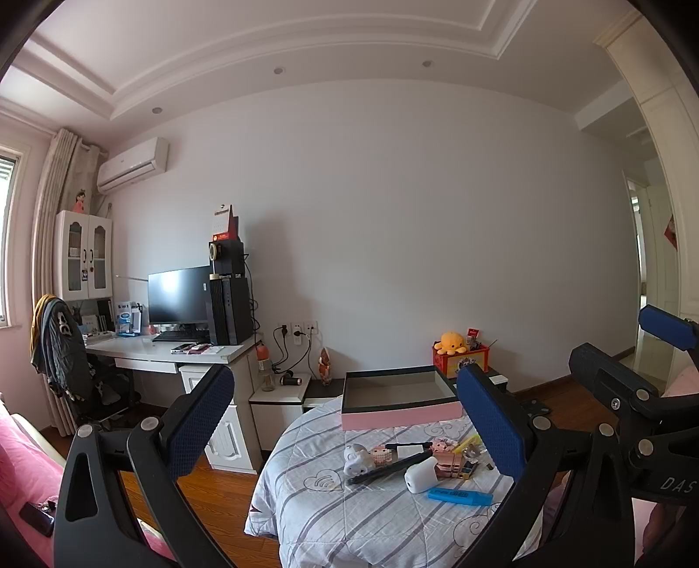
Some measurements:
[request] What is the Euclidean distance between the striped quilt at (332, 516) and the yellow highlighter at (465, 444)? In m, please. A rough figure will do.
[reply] approximately 0.3 metres
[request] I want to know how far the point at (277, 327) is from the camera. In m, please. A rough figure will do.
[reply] approximately 1.7 metres
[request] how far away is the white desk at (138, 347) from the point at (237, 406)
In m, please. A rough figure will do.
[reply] approximately 0.8 metres
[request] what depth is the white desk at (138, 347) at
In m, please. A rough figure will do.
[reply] approximately 1.3 metres
